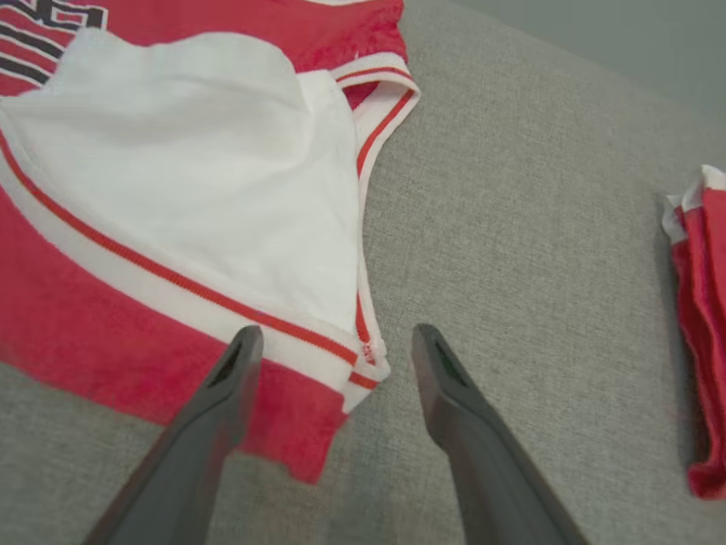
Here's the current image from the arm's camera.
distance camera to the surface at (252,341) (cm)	9.1
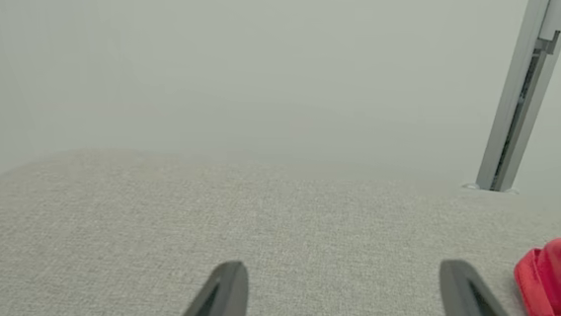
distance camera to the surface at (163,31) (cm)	85.1
